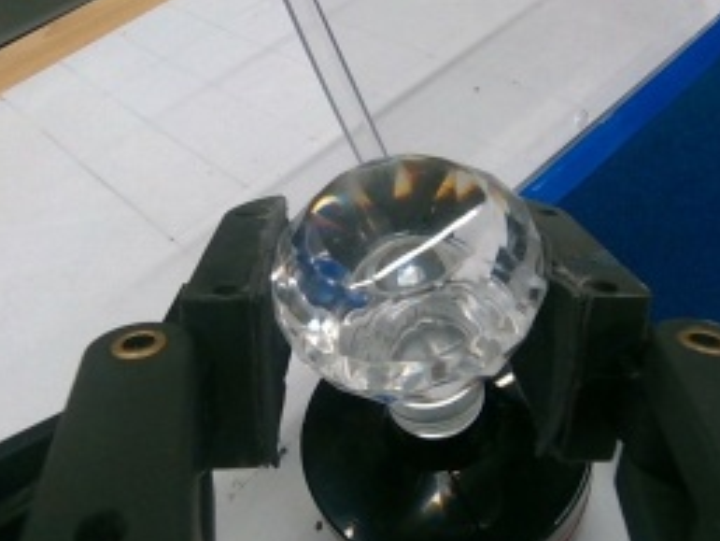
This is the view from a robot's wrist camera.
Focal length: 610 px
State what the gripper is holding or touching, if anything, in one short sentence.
The gripper has a clear, faceted, crystal-like knob between its jaws.
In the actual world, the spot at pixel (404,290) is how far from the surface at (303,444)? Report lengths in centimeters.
4.3
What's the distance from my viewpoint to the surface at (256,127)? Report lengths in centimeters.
22.2
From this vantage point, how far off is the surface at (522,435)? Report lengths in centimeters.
9.9
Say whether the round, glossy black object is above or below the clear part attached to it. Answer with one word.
Below
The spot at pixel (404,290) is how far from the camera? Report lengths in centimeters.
8.3
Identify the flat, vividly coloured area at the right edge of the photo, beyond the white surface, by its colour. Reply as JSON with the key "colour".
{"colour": "blue"}
